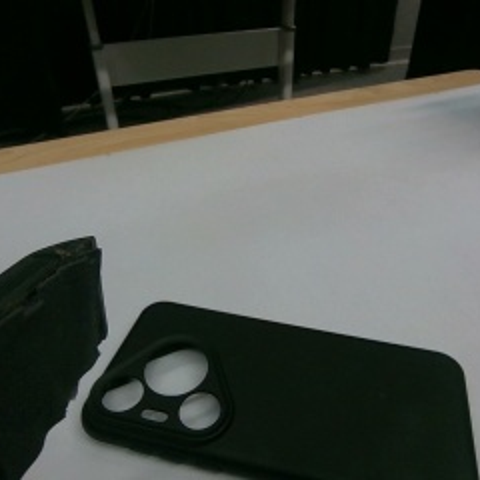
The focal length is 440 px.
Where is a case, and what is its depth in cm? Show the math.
Pixel: (293, 401)
Opposite edges: (106, 369), (470, 437)
Size in pixels = √((470 − 106)² + (437 − 369)²) = 370 px
Physical size ≈ 16.2 cm
Depth = focal length × physical size ÷ size in pixels = 440 × 16.2 ÷ 370 = 19.3 cm
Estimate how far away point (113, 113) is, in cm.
160.6
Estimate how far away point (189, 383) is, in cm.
19.9
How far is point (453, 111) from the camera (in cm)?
49.2
